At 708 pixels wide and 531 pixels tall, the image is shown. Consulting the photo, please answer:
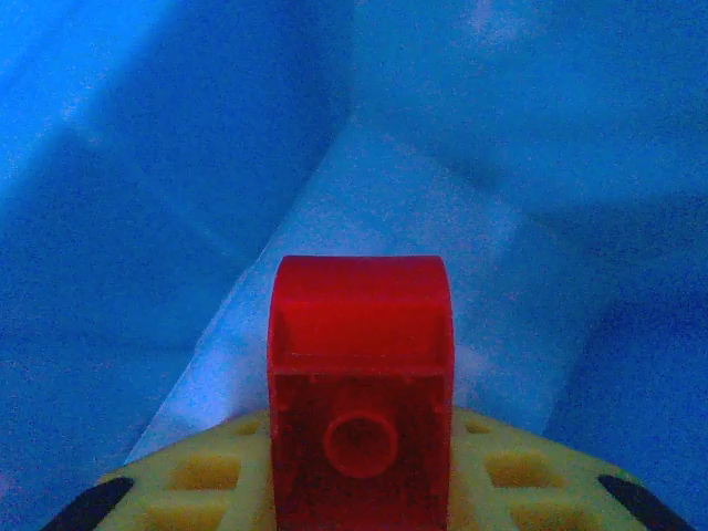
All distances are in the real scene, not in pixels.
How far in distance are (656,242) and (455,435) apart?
0.102 meters

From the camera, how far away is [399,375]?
0.068 m

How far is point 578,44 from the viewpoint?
0.095 metres

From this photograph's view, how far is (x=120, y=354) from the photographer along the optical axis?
0.109m

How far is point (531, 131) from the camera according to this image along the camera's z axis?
0.127 m

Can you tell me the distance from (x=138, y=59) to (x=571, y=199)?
13.1cm

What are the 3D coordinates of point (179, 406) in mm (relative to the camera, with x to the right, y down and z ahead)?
(-64, 49, 156)

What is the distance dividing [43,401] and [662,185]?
159mm

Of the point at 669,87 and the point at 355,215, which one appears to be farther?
the point at 355,215

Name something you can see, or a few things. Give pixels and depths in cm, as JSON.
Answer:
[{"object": "red brick", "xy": [360, 387], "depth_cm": 6.9}]

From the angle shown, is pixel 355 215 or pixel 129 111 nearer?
pixel 129 111

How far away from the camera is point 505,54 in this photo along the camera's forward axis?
10.7cm

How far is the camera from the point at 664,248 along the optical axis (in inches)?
5.21

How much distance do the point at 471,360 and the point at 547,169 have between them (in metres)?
0.073

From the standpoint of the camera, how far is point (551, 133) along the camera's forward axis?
12.2 centimetres

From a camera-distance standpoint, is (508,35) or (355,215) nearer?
(508,35)

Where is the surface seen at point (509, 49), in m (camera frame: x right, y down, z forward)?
(0.038, -0.054, 0.105)

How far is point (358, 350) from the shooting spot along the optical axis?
72 millimetres
